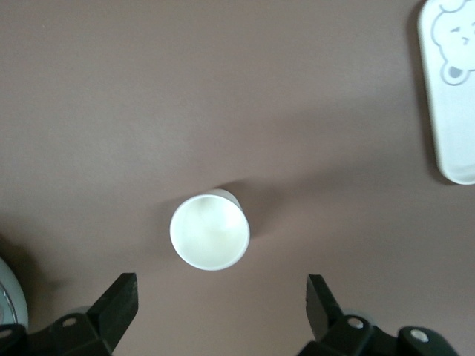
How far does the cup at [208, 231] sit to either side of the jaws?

left by 2.9 centimetres

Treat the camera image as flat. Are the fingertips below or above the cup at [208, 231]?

below

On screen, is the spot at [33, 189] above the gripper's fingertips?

yes

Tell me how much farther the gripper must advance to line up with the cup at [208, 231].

19.8 centimetres

